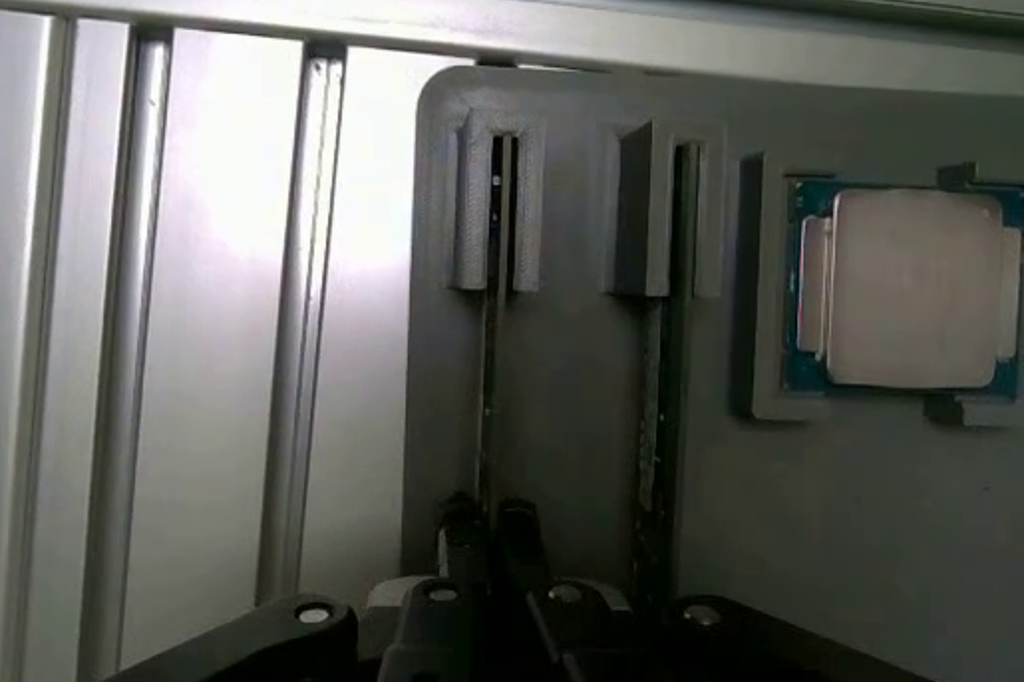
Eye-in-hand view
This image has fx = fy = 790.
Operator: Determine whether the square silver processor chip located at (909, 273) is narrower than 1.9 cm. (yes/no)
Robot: no
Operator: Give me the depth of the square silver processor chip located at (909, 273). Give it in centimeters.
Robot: 16 cm
